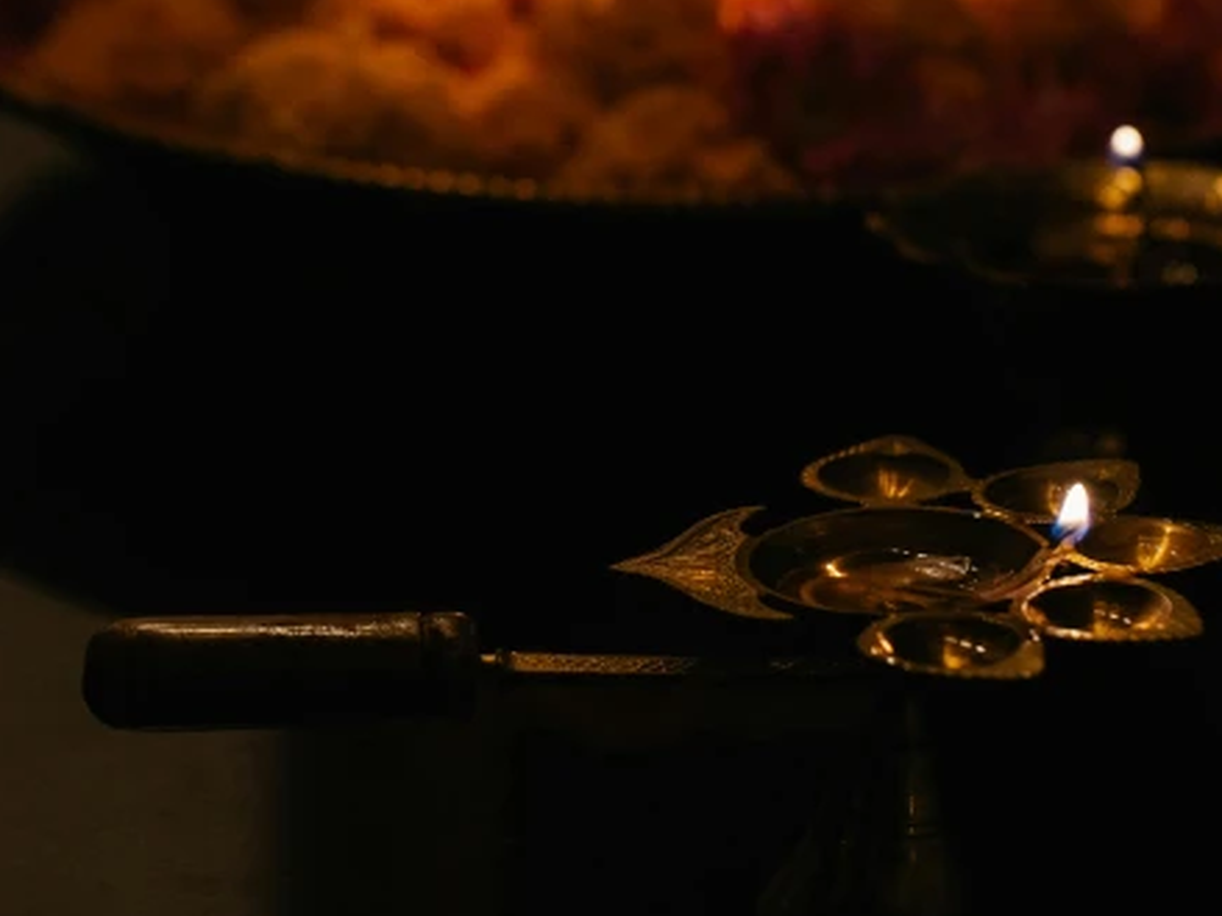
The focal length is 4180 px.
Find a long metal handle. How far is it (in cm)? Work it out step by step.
Location: (379, 672)
Edges: (84, 672), (858, 672)
Size in the image = 858 − 84 = 774 px
Real size ≈ 11.3 cm
Depth = focal length × real size ÷ size in the image = 4180 × 11.3 ÷ 774 = 61.0 cm
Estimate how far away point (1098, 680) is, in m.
0.716
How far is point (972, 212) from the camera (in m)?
0.741
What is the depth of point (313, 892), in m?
0.664
